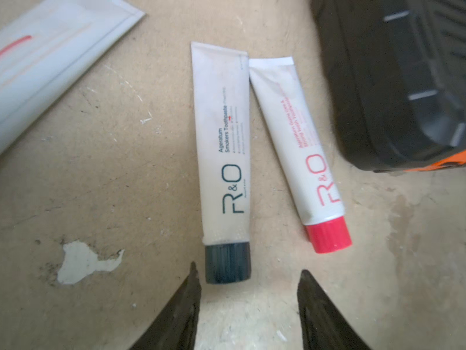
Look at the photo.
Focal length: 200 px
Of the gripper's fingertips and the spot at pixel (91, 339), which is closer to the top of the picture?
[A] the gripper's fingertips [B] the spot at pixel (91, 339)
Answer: [A] the gripper's fingertips
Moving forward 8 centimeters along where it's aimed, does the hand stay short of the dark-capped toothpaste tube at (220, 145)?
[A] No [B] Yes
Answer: [A] No
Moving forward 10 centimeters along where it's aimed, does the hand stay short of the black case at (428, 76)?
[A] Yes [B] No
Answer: [B] No
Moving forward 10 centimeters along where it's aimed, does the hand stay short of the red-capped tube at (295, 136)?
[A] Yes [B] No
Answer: [B] No
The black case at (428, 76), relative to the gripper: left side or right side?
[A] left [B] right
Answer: [B] right
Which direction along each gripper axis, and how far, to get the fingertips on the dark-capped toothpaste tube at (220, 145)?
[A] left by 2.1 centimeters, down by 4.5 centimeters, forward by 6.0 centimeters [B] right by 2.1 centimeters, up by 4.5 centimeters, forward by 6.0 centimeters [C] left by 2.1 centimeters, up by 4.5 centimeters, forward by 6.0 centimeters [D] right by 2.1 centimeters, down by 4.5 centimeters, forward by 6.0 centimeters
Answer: [C] left by 2.1 centimeters, up by 4.5 centimeters, forward by 6.0 centimeters
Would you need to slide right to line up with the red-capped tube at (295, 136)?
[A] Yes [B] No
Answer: [A] Yes
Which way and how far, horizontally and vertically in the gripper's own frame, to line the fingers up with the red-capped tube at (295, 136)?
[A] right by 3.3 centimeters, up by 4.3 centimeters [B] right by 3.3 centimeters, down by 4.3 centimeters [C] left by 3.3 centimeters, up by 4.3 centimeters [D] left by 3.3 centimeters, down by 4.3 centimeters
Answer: [A] right by 3.3 centimeters, up by 4.3 centimeters
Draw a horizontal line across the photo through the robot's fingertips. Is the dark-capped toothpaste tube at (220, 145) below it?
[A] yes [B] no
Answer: [B] no
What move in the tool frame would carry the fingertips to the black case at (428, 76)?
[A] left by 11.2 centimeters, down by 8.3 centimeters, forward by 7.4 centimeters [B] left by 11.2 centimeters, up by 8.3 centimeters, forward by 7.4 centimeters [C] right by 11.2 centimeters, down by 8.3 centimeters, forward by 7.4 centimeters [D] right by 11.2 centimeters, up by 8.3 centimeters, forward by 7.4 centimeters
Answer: [D] right by 11.2 centimeters, up by 8.3 centimeters, forward by 7.4 centimeters
